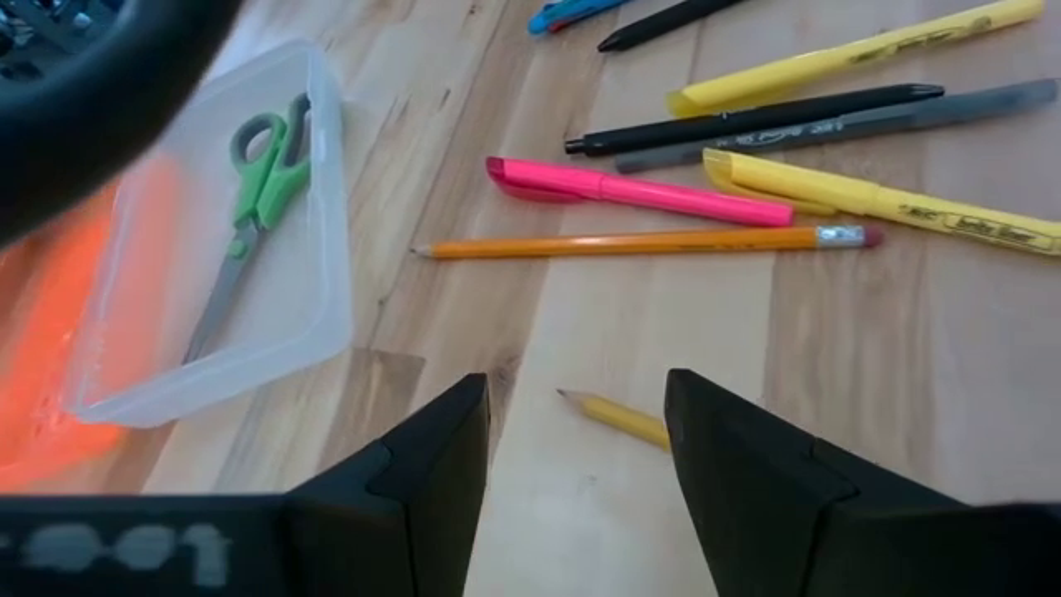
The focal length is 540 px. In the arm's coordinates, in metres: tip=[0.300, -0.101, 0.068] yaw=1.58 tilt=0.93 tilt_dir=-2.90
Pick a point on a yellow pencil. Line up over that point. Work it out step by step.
Yellow pencil: at (619, 418)
Where the gripper would land: (639, 485)
Error right in the image ≈ -0.004 m
Error up in the image ≈ 0.022 m
Image right, in the arm's axes = (cos(yaw), sin(yaw)) = (cos(1.58), sin(1.58)) = (-0.009, 1.000)
Image up, in the arm's axes = (-sin(yaw), cos(yaw)) = (-1.000, -0.009)
Move = error right · image right + error up · image up = -0.004 · (-0.009, 1.000) + 0.022 · (-1.000, -0.009) = (-0.022, -0.004) m
New position = tip + move = (0.300, -0.101) + (-0.022, -0.004) = (0.278, -0.105) m
Length of the move = √((-0.022)² + (-0.004)²) = 0.022 m
Lined up already (within 0.02 m)? 0.022 ≥ 0.02, so no
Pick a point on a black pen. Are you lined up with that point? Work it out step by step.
Black pen: at (755, 121)
Where the gripper would land: (639, 485)
Error right in the image ≈ 0.063 m
Error up in the image ≈ 0.134 m
Image right, in the arm's axes = (cos(yaw), sin(yaw)) = (cos(1.58), sin(1.58)) = (-0.009, 1.000)
Image up, in the arm's axes = (-sin(yaw), cos(yaw)) = (-1.000, -0.009)
Move = error right · image right + error up · image up = 0.063 · (-0.009, 1.000) + 0.134 · (-1.000, -0.009) = (-0.135, 0.062) m
New position = tip + move = (0.300, -0.101) + (-0.135, 0.062) = (0.165, -0.039) m
Length of the move = √((-0.135)² + 0.062²) = 0.149 m
Lined up (within 0.02 m)? 0.149 ≥ 0.02, so no
